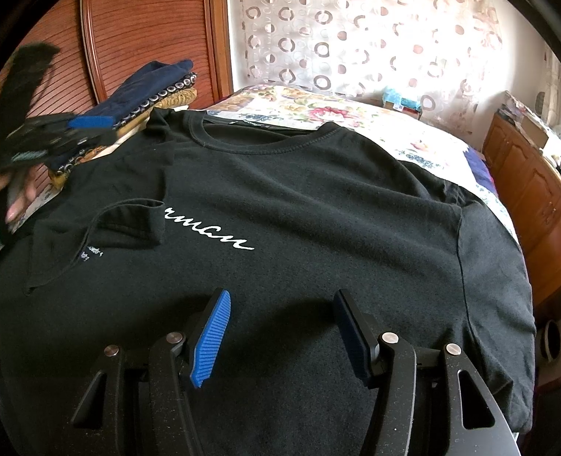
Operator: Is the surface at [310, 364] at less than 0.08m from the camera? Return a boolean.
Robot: False
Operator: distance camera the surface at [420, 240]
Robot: 0.173m.
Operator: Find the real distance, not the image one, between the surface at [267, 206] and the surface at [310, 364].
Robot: 0.124m.
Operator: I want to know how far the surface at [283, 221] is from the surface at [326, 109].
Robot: 1.123m.
